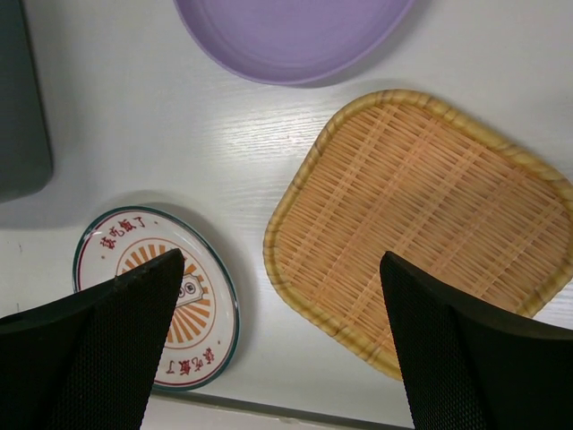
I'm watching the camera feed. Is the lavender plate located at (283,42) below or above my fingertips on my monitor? Above.
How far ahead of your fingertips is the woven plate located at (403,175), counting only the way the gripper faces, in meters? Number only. 0.110
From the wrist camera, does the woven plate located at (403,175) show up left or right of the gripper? right
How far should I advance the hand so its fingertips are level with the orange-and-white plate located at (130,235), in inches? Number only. 5.1
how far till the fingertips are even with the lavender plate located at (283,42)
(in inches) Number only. 7.8
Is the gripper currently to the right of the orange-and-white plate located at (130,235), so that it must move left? Yes.
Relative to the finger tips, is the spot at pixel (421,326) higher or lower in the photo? Lower.
